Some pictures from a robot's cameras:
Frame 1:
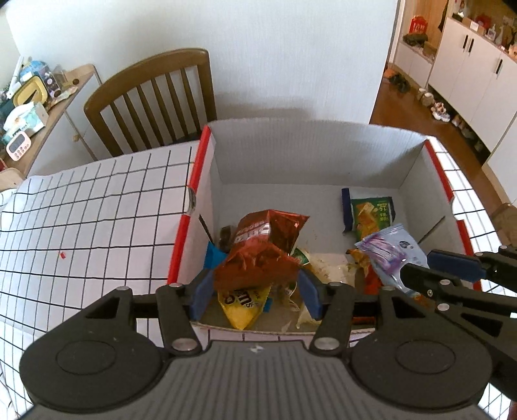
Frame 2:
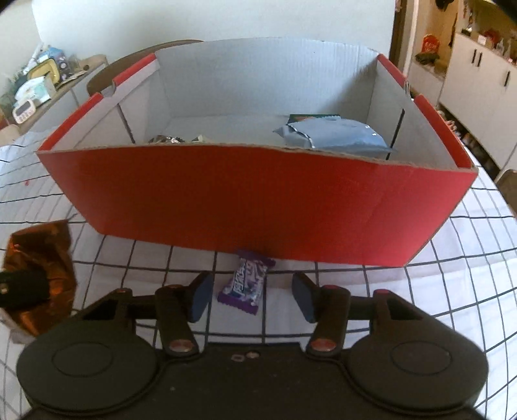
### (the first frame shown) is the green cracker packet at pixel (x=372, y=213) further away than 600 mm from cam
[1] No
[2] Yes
1

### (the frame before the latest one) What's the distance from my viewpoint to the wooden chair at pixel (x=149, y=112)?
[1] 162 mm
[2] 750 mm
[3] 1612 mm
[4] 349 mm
2

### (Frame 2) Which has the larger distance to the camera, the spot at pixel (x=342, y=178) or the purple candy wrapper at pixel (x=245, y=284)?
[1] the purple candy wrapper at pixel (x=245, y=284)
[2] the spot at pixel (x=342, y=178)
1

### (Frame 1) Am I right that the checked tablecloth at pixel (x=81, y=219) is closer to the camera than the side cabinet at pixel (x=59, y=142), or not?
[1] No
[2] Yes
2

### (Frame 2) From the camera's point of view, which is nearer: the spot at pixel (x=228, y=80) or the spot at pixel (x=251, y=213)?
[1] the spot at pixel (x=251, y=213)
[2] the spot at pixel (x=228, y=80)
1

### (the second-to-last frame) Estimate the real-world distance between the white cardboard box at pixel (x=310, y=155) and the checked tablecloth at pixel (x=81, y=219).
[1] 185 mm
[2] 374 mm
2

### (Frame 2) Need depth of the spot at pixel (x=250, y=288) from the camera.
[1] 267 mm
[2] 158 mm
2

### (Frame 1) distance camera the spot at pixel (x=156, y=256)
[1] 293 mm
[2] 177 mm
1

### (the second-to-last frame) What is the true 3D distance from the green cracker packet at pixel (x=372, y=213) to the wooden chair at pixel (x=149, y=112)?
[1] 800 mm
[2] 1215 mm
1

